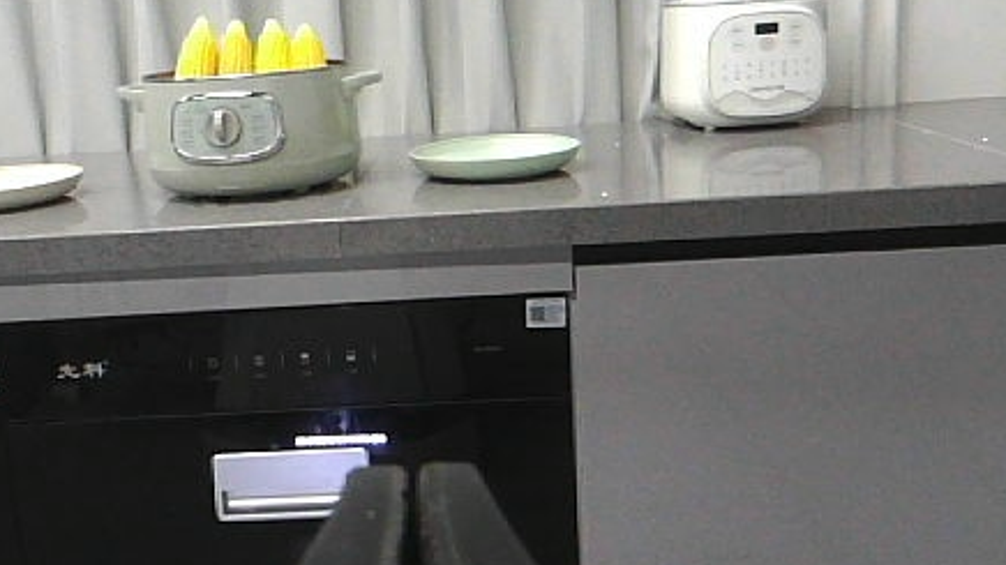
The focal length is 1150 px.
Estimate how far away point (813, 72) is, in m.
1.460
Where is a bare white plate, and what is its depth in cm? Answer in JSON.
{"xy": [520, 162], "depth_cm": 121.9}
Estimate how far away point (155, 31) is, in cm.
177.1
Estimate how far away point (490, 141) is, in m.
1.387
